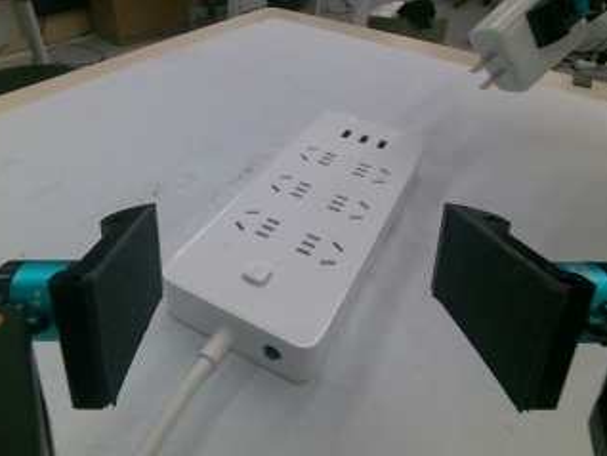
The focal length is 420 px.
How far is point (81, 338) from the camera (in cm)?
7.3
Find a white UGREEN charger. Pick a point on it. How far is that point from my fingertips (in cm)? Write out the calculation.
Where the fingertips would meet: pixel (297, 254), depth ≈ 11.4 cm
White UGREEN charger: pixel (266, 273), depth ≈ 20.6 cm
Forward = object depth − fingertip depth = 20.6 − 11.4 = 9.2 cm
Right of the fingertips ≈ -0.7 cm
Down from the fingertips ≈ 1.6 cm
Total distance = √(forward² + right² + down²) = √(9.2² + (-0.7)² + 1.6²) = 9.4 cm
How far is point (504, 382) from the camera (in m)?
0.082
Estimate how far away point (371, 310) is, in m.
0.230
